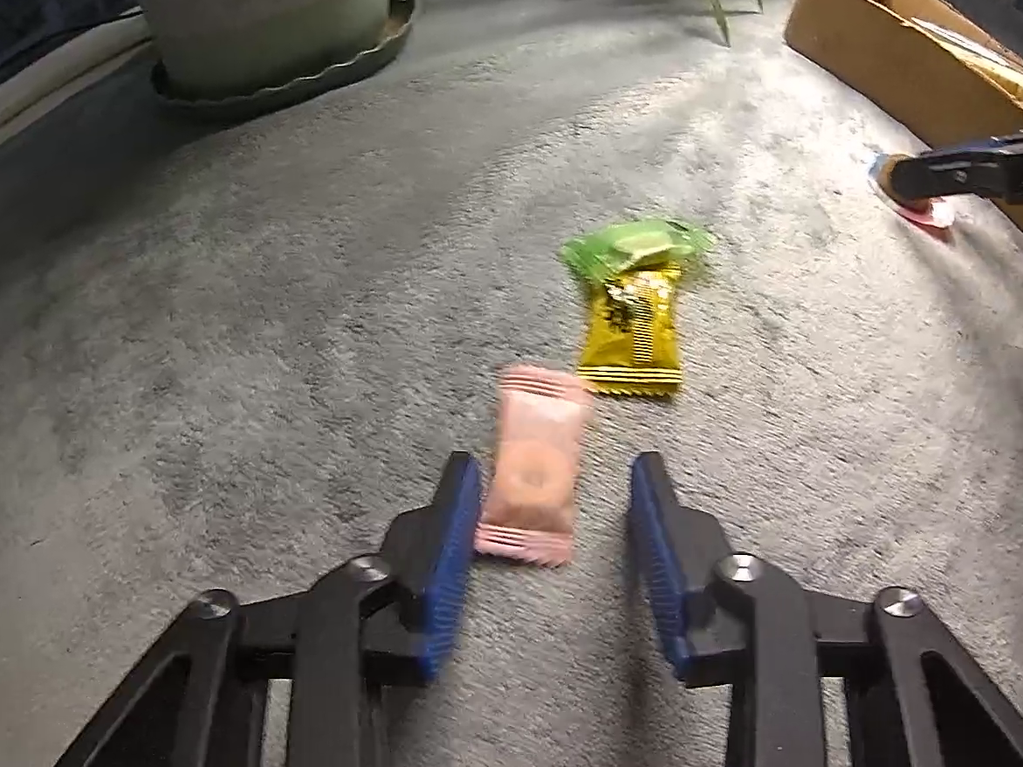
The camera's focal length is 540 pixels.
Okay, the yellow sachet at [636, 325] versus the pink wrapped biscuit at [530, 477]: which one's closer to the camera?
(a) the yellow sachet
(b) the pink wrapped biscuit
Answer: (b) the pink wrapped biscuit
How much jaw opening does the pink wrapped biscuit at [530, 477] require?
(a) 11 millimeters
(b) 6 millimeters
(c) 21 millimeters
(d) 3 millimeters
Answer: (c) 21 millimeters
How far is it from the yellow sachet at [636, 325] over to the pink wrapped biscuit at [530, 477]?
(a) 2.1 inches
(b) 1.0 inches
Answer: (a) 2.1 inches
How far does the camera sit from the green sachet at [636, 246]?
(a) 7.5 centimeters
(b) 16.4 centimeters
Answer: (b) 16.4 centimeters
